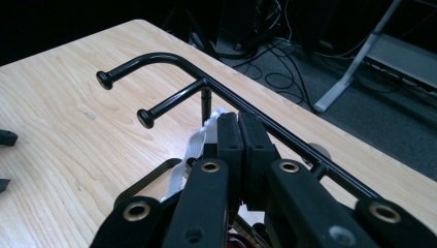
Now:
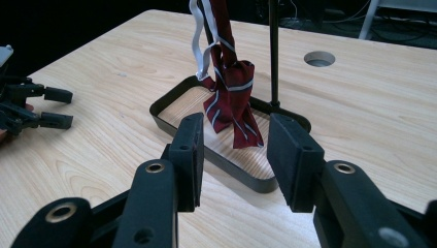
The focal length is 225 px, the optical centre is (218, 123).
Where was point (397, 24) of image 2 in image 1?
[376, 72]
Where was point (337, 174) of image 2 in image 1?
on the gripper
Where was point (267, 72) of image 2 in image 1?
hidden
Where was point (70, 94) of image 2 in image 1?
[15, 137]
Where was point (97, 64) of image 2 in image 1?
[61, 88]
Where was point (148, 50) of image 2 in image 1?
[129, 83]
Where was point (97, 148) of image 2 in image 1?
[34, 238]
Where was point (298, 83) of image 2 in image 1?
hidden
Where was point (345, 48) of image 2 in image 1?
[343, 147]
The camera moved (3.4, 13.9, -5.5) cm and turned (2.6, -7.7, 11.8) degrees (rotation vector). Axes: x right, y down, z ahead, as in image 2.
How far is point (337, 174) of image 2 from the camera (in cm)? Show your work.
Same point in image 1: it moves with the camera, so can't triangulate
Estimated depth ≈ 6.5 cm
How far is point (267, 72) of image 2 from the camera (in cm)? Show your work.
Same point in image 1: hidden, so can't triangulate
Estimated depth ≈ 37.5 cm
